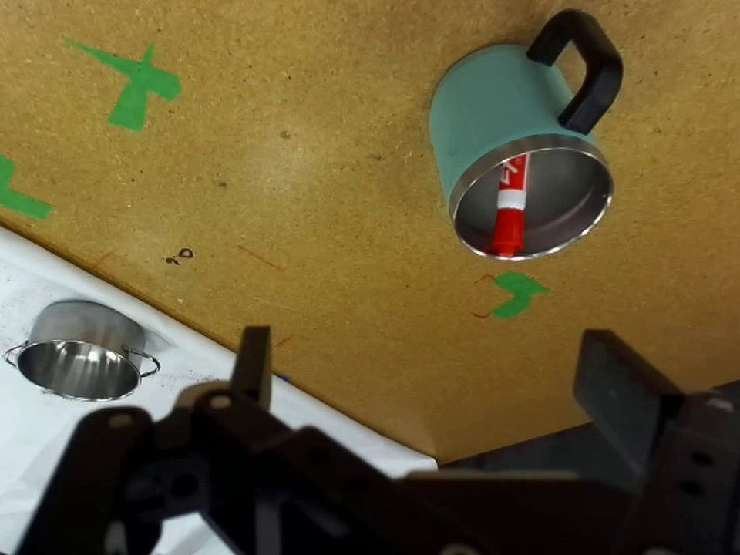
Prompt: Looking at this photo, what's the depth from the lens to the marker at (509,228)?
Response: By my estimate, the marker at (509,228) is 14.1 inches from the camera.

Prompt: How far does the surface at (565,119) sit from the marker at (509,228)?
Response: The straight-line distance between the marker at (509,228) and the surface at (565,119) is 2.9 inches.

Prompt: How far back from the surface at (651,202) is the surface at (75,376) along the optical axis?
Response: The depth gap between the surface at (651,202) and the farther surface at (75,376) is 3.6 inches.

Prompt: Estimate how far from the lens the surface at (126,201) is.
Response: The camera is separated from the surface at (126,201) by 18.1 inches.

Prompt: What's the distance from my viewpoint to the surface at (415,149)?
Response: The camera depth at the surface at (415,149) is 17.2 inches.

